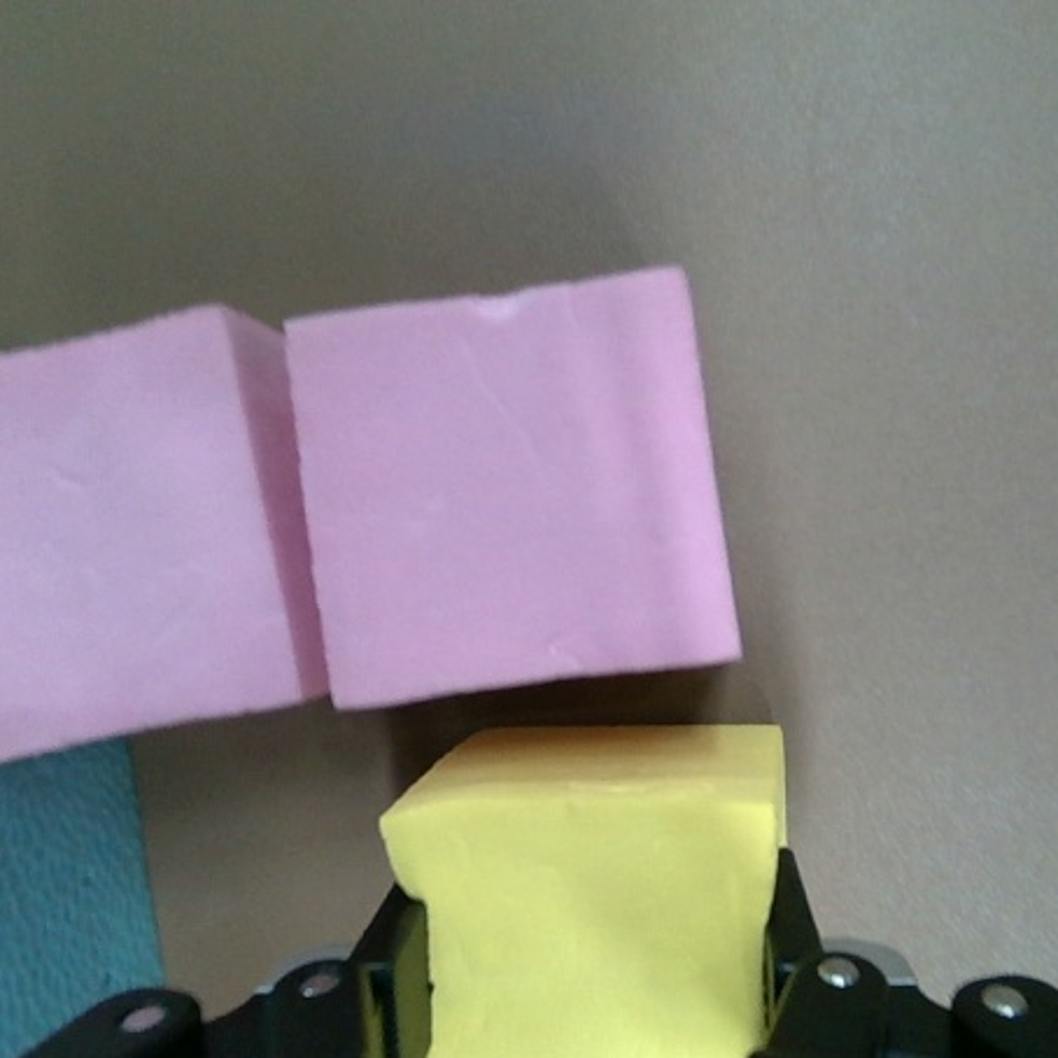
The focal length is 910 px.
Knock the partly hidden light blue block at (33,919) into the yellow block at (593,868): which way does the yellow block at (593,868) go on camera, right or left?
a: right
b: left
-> a
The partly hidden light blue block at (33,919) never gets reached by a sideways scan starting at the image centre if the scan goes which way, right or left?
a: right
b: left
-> a
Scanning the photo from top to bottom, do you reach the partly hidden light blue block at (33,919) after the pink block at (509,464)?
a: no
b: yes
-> b
